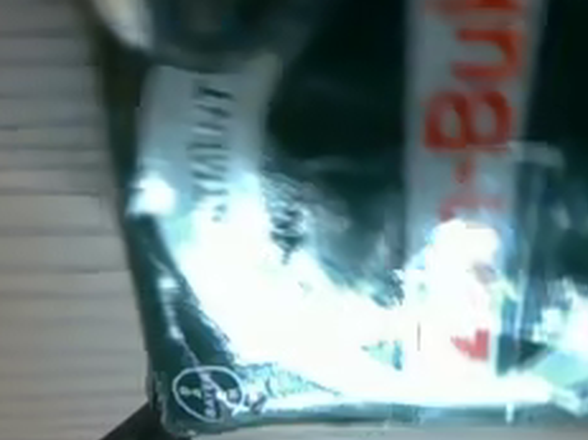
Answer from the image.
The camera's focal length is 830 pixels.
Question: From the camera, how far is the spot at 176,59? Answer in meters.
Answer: 0.070 m

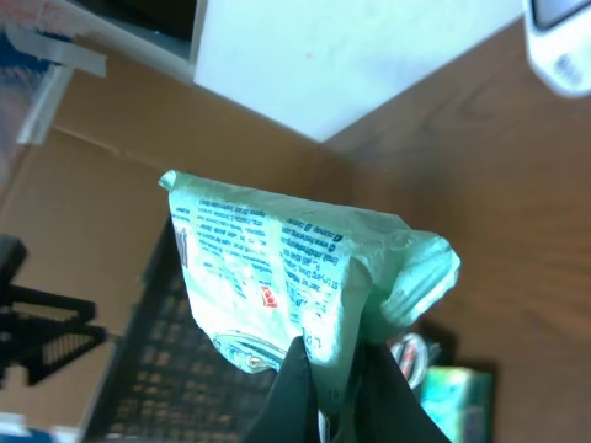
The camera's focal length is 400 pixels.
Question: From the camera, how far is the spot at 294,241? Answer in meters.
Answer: 0.088 m

